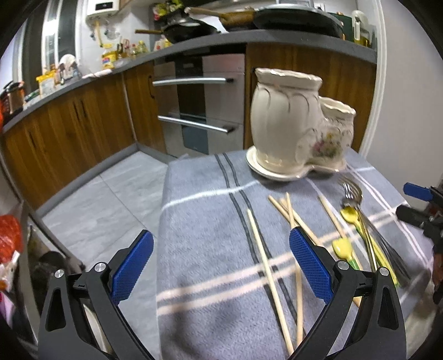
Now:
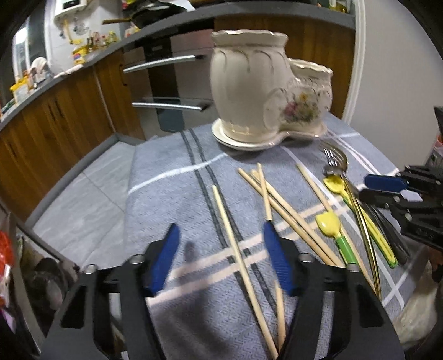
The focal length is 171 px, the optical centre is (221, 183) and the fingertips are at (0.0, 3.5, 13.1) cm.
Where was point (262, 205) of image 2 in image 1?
[288, 229]
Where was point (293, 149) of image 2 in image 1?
[315, 181]
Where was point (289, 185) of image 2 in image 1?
[311, 214]
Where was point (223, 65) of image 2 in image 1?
[266, 103]
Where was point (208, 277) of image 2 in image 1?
[240, 287]
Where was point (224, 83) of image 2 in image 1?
[266, 119]
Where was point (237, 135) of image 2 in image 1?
[270, 166]
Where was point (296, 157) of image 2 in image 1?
[318, 189]
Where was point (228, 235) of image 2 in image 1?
[259, 253]
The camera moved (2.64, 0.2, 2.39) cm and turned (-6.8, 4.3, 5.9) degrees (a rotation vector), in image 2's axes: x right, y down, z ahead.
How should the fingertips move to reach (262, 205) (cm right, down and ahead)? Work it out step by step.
In image 1: (288, 229)
Lens distortion: too large to triangulate
Estimated depth ~ 16.6 cm
Right of the camera = (x - centre x) * depth / focal length = (262 - 221) * 16.6 / 171 = 4.0 cm
Down from the camera = (y - centre y) * depth / focal length = (205 - 183) * 16.6 / 171 = 2.1 cm
Offset = (right, down, depth) - fingertips = (4.0, 2.1, 16.6) - (0.0, 3.5, 13.1) = (4.0, -1.4, 3.5) cm
Would the fingertips close on that exact spot? no
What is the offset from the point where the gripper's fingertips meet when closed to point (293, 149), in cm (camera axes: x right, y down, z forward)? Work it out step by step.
In image 1: (315, 181)
Lens distortion: too large to triangulate
Estimated depth ~ 22.7 cm
Right of the camera ~ 10.3 cm
Down from the camera ~ -4.8 cm
Offset = (right, down, depth) - fingertips = (10.3, -4.8, 22.7) - (0.0, 3.5, 13.1) = (10.3, -8.3, 9.6) cm
Would the fingertips close on that exact spot? no
